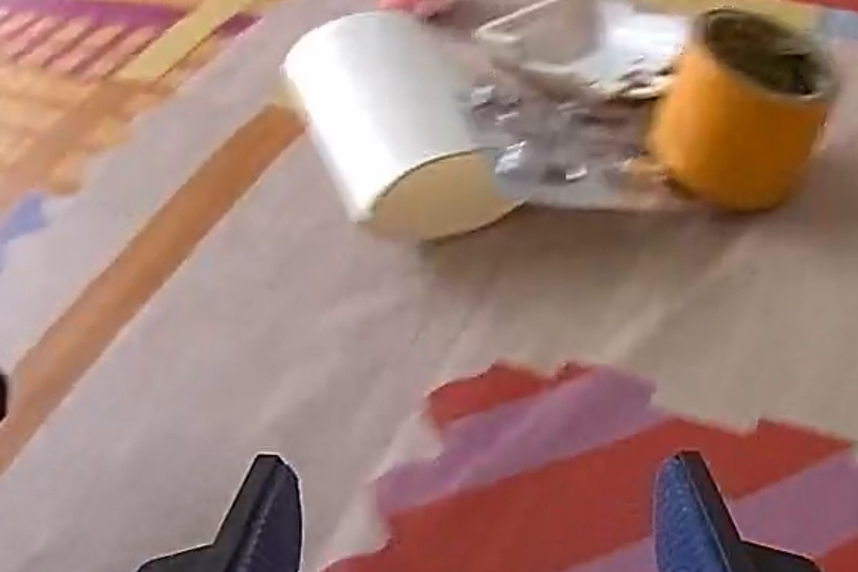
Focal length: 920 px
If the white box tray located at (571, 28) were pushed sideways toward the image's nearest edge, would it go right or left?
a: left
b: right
b

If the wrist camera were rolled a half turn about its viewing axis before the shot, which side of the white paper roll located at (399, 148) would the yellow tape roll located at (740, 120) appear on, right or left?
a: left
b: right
a

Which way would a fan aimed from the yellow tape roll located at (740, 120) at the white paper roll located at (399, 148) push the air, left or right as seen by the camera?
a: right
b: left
b

